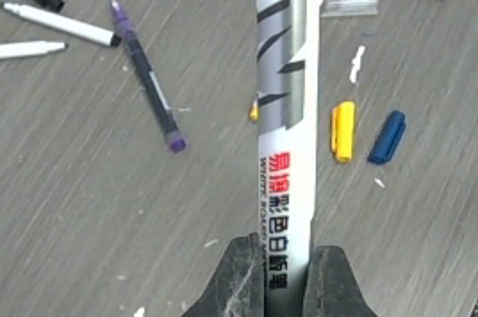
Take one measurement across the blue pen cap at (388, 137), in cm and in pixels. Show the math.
Actual size ≈ 4.2 cm
Endpoints: (376, 163), (402, 112)
Size in pixels = sqrt((402 - 376)^2 + (163 - 112)^2) = 57 px
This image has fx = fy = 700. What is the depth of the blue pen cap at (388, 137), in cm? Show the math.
Depth = focal length * actual size / size in pixels = 700 * 4.2 / 57 = 51.6 cm
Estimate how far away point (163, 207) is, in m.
0.461
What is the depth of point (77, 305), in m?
0.434
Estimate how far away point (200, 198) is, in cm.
46.6
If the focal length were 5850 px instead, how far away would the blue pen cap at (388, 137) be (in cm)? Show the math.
Depth = focal length * actual size / size in pixels = 5850 * 4.2 / 57 = 431.1 cm
